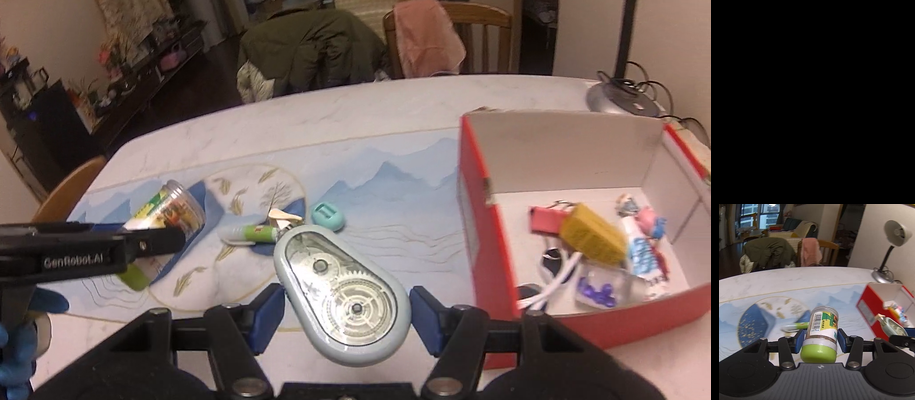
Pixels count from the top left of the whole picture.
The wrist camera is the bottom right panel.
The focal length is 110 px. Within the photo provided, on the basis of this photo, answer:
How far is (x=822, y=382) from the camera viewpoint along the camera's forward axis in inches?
1.79

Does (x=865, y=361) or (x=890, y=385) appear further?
(x=865, y=361)

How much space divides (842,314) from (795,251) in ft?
3.405

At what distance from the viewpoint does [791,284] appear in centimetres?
46.2

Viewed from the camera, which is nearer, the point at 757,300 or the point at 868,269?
the point at 757,300

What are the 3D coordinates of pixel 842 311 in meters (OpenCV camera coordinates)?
(0.089, 0.033, 0.394)

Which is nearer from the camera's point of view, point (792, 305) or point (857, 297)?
point (792, 305)

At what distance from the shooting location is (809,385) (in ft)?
0.142

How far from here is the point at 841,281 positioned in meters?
0.541

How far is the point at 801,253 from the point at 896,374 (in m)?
1.123

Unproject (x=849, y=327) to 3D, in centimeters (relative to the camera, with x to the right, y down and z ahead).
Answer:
(10.3, 8.3, 34.6)

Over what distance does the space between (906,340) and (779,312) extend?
33.8 cm

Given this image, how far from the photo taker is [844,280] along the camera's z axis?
557 millimetres

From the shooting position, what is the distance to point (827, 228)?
69.27 inches

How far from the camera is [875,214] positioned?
2.386ft

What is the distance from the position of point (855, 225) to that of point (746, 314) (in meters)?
4.563

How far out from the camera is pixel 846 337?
0.111m
